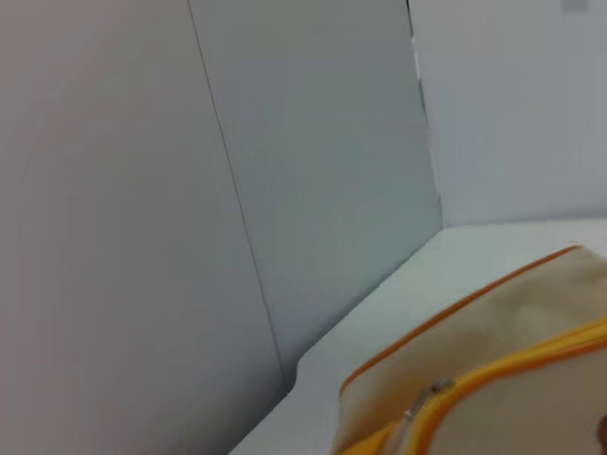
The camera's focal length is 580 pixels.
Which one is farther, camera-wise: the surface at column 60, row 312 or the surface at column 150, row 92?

The farther one is the surface at column 150, row 92.

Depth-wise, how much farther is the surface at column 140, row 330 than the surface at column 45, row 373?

Just about 5.8 cm.

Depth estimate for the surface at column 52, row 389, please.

About 35.1 cm from the camera.

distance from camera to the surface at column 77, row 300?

36.7 cm, roughly.

